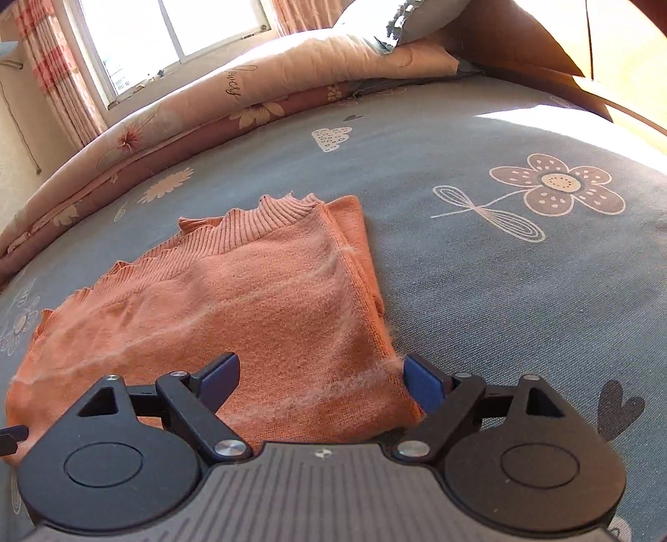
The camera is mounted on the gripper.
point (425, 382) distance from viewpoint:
106 mm
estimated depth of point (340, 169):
381 mm
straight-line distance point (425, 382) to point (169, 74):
2551 mm
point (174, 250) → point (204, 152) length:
505 mm
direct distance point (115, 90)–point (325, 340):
2778 mm
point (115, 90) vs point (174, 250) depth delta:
1350 mm
